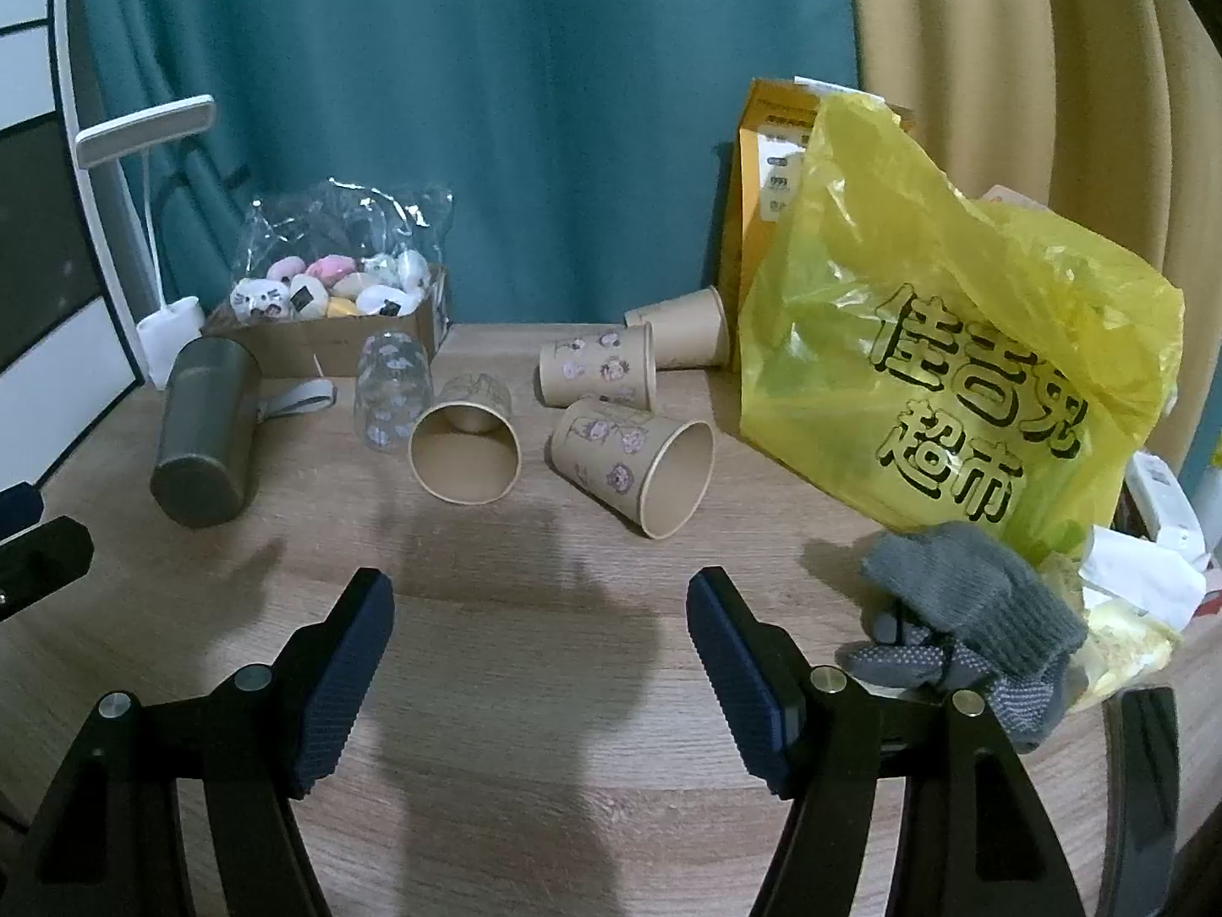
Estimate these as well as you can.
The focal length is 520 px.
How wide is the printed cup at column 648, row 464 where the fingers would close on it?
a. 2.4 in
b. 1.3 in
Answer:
a
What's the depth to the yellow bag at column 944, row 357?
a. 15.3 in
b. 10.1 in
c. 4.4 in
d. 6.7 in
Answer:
b
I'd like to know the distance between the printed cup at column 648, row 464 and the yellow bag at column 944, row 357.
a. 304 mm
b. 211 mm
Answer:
b
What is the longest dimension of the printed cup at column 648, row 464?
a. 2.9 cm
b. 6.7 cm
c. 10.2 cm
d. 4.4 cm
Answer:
c
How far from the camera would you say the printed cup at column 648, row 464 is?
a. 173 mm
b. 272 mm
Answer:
b
